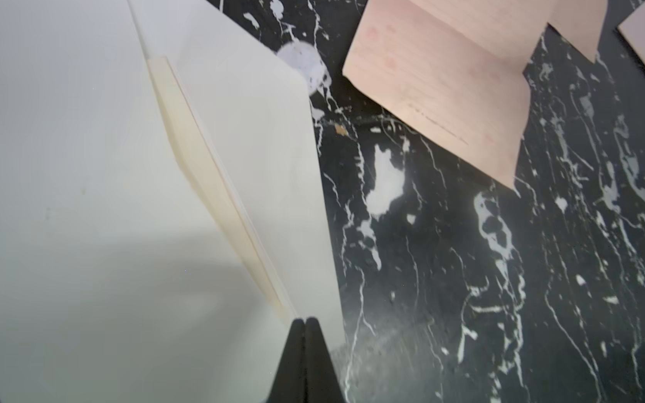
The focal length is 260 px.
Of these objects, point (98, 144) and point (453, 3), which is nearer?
point (98, 144)

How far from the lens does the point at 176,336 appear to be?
0.11m

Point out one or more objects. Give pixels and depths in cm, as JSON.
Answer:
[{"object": "white envelope", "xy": [64, 161], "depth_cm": 10.6}]

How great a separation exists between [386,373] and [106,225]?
0.15 m

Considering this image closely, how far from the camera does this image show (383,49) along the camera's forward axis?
0.17 m

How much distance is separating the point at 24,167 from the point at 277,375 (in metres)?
0.13

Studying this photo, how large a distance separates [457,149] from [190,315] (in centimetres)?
18.1

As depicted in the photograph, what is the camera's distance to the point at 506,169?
191 millimetres

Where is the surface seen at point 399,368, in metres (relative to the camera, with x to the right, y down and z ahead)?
(0.040, 0.083, 0.146)

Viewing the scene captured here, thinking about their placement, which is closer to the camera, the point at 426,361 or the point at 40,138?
the point at 40,138

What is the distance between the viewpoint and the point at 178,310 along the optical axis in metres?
0.12

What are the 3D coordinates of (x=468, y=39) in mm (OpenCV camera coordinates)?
(110, -117, 198)

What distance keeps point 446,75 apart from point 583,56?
162mm

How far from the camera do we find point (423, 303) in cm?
15.6

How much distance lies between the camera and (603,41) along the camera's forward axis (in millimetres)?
256

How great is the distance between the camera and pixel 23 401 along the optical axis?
9.7cm

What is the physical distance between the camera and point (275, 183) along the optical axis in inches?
5.22

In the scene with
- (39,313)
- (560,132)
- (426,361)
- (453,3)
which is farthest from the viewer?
(560,132)
